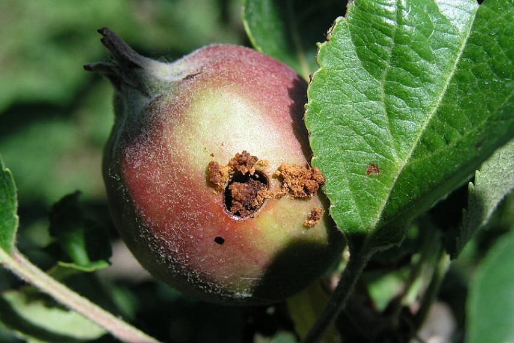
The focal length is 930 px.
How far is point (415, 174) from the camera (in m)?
0.125
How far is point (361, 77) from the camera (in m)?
0.127
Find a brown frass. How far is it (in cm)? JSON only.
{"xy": [255, 184], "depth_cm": 12.6}
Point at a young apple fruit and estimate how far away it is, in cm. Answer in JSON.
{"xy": [214, 173], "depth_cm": 12.3}
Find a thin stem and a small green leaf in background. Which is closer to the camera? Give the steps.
Thin stem: pixel (338, 296), depth: about 13.2 cm
Small green leaf in background: pixel (79, 236), depth: about 15.6 cm
Depths: 13.2 < 15.6
Closer: thin stem
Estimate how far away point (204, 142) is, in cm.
12.5
